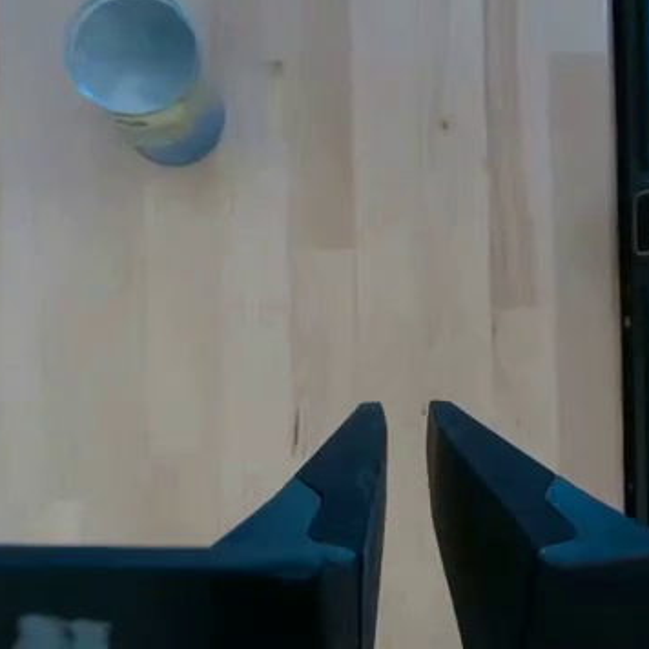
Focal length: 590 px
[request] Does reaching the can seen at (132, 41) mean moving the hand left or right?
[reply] Left.
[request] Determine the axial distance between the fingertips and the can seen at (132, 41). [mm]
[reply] Roughly 233 millimetres ahead of the tips.
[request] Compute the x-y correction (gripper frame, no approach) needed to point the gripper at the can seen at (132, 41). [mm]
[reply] The gripper should go 120 millimetres left and 90 millimetres up.
